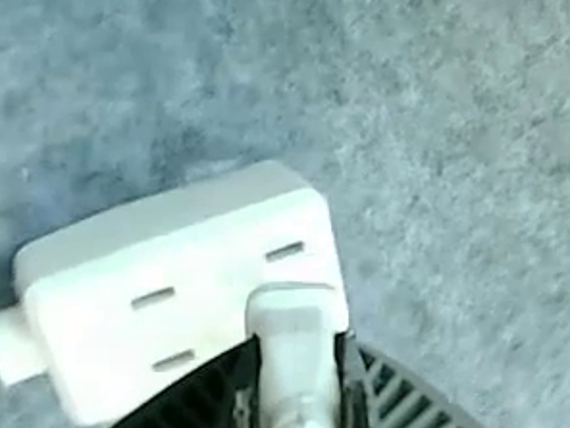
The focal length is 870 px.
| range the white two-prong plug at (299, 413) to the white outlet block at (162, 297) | 3 cm |
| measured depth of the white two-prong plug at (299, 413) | 11 cm |
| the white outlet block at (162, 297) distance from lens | 13 cm |
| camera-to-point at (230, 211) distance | 13 cm |
